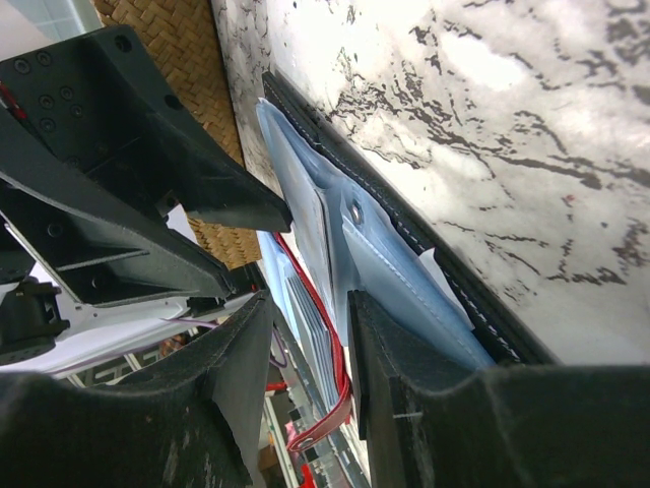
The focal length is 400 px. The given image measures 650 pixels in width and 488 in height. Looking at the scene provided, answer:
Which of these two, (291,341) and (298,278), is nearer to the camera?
(298,278)

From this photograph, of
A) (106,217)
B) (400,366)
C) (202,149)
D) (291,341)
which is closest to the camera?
(400,366)

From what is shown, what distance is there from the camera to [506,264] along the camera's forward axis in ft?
0.232

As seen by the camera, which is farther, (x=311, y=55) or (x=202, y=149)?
(x=202, y=149)

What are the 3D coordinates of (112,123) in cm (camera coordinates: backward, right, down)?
(-19.1, -10.5, -6.0)

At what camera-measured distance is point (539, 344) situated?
0.069 m

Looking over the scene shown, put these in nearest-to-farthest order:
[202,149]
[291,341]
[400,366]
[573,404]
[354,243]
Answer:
[573,404]
[400,366]
[354,243]
[202,149]
[291,341]

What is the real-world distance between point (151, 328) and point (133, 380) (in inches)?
38.41

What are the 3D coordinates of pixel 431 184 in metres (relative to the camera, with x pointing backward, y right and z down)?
(-0.084, 0.022, -0.013)

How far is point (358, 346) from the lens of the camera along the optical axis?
0.406 ft

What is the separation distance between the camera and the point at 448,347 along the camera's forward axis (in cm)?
9.1

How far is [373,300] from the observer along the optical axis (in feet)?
0.430

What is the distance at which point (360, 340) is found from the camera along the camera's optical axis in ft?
0.390

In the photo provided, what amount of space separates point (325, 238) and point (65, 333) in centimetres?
50.8

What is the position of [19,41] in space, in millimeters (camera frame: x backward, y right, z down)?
(-170, -133, -88)

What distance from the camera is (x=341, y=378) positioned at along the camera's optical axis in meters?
0.244

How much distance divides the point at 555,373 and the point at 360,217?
81 millimetres

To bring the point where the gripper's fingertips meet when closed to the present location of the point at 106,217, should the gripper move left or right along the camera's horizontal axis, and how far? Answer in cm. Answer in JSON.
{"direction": "left", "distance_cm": 7.8}

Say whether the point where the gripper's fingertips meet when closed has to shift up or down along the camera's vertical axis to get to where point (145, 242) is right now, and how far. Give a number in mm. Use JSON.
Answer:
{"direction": "up", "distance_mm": 21}

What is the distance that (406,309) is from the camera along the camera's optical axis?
0.343 feet

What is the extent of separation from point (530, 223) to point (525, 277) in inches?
0.41

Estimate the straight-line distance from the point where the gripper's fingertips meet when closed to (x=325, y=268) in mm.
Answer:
13

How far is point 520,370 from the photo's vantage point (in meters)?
0.033

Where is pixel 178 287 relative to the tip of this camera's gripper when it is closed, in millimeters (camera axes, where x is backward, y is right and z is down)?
(-20, -58, -2)

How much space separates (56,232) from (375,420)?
0.157 m

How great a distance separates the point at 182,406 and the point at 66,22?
2.088 feet

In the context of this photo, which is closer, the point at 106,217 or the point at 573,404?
the point at 573,404
